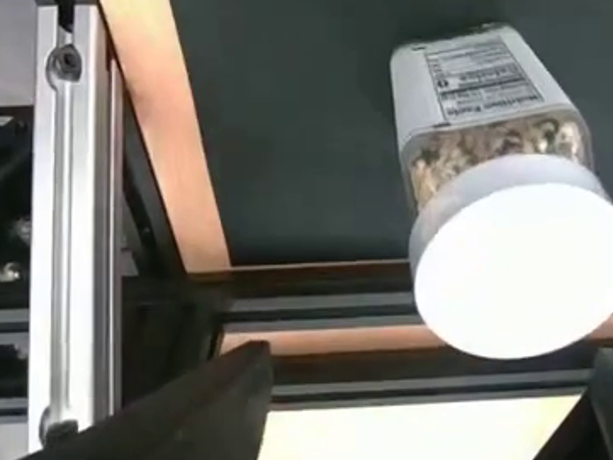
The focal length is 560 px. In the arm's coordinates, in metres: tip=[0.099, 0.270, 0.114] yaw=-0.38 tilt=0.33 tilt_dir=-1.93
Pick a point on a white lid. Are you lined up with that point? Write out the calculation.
White lid: pixel (523, 277)
Spot straight below the gripper: (436, 331)
Error right in the image ≈ 0.018 m
Error up in the image ≈ 0.012 m
Image right, in the arm's axes = (cos(yaw), sin(yaw)) = (cos(-0.38), sin(-0.38)) = (0.929, -0.371)
Image up, in the arm's axes = (-sin(yaw), cos(yaw)) = (0.371, 0.929)
Move = error right × image right + error up × image up = 0.018 × (0.929, -0.371) + 0.012 × (0.371, 0.929) = (0.021, 0.004) m
New position = tip + move = (0.099, 0.270) + (0.021, 0.004) = (0.120, 0.274) m
Length of the move = √(0.021² + 0.004²) = 0.021 m
Lined up (within 0.02 m)? 0.021 ≥ 0.02, so no
